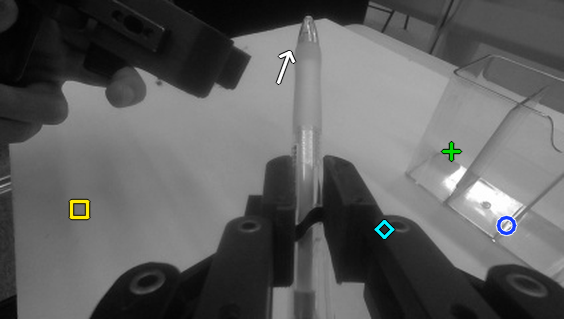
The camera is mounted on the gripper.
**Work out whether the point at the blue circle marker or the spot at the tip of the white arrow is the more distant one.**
The spot at the tip of the white arrow

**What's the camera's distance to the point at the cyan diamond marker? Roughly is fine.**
6 cm

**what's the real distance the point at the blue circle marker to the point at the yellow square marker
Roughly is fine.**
32 cm

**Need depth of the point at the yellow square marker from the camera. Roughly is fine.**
22 cm

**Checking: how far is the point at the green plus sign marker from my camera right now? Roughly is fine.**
22 cm

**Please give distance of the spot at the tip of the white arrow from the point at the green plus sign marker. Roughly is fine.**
30 cm

